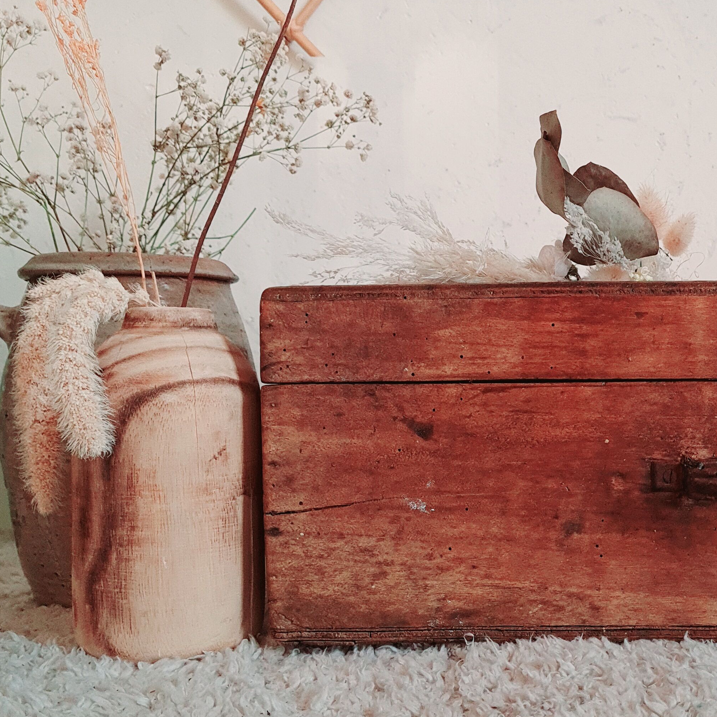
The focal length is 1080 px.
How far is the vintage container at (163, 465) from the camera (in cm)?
61.9
